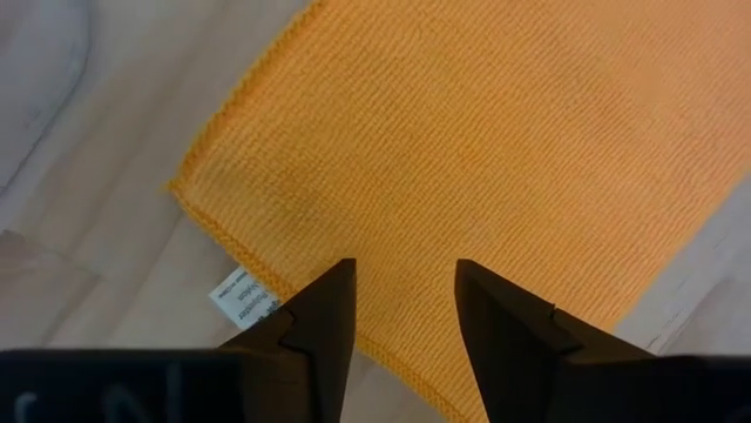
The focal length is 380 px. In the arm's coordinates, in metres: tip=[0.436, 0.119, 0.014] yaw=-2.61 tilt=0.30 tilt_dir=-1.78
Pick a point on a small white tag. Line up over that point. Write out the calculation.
Small white tag: pixel (243, 299)
Spot straight below the gripper: (395, 263)
Gap right in the picture ≈ -0.049 m
Gap up in the picture ≈ -0.009 m
Picture right, in the arm's axes = (cos(yaw), sin(yaw)) = (cos(-2.61), sin(-2.61)) = (-0.862, -0.507)
Picture up, in the arm's axes = (-sin(yaw), cos(yaw)) = (0.507, -0.862)
Move = gap right × picture right + gap up × picture up = -0.049 × (-0.862, -0.507) + (-0.009) × (0.507, -0.862) = (0.038, 0.033) m
New position = tip + move = (0.436, 0.119) + (0.038, 0.033) = (0.474, 0.152) m
Distance to move = √(0.038² + 0.033²) = 0.050 m
Lined up before moving (within 0.02 m)? 0.050 ≥ 0.02, so no
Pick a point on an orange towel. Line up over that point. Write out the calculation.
Orange towel: pixel (512, 134)
Spot straight below the gripper: (395, 263)
Gap right in the picture ≈ 0.041 m
Gap up in the picture ≈ 0.043 m
Picture right, in the arm's axes = (cos(yaw), sin(yaw)) = (cos(-2.61), sin(-2.61)) = (-0.862, -0.507)
Picture up, in the arm's axes = (-sin(yaw), cos(yaw)) = (0.507, -0.862)
Move = gap right × picture right + gap up × picture up = 0.041 × (-0.862, -0.507) + 0.043 × (0.507, -0.862) = (-0.014, -0.058) m
New position = tip + move = (0.436, 0.119) + (-0.014, -0.058) = (0.422, 0.061) m
Distance to move = √((-0.014)² + (-0.058)²) = 0.060 m
Lined up before moving (within 0.02 m)? 0.060 ≥ 0.02, so no
